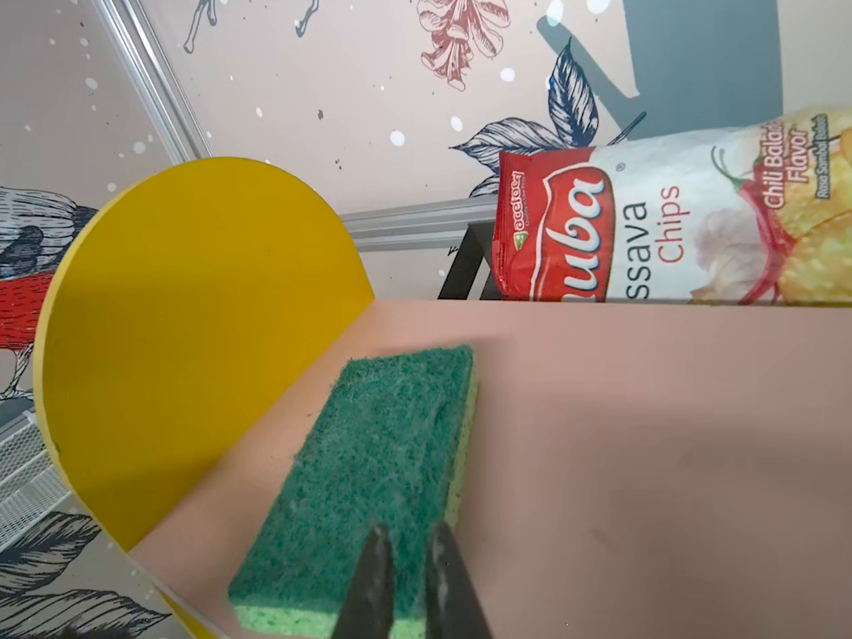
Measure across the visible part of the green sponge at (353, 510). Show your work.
Physical size ≈ 11.1 cm
Opposite edges: (319, 637), (396, 355)
Size in the image = √((396 - 319)² + (637 - 355)²) = 292 px
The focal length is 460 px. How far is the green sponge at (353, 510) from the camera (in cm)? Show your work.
Depth = focal length × physical size / size in the image = 460 × 11.1 / 292 = 17.5 cm
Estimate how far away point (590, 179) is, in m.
0.292
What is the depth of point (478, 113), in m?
0.414
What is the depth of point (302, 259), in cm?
28.5
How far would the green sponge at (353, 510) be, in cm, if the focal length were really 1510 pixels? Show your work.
Depth = focal length × physical size / size in the image = 1510 × 11.1 / 292 = 57.4 cm
